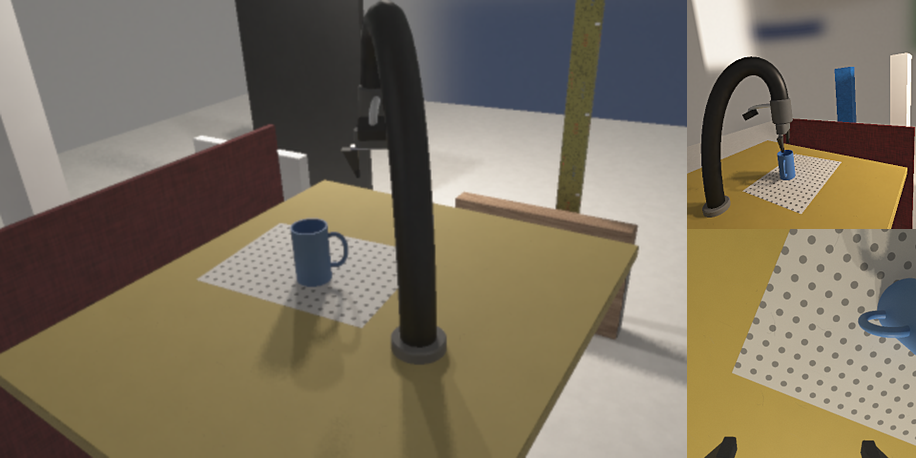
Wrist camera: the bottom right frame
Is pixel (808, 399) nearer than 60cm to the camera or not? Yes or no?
Yes.
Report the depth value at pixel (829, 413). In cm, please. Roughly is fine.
About 37cm.
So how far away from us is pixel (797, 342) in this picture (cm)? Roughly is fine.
About 33cm.
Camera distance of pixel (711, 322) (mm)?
About 316mm.
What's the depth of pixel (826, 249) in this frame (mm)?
About 289mm.
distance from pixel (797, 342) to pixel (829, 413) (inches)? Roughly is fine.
About 5in.
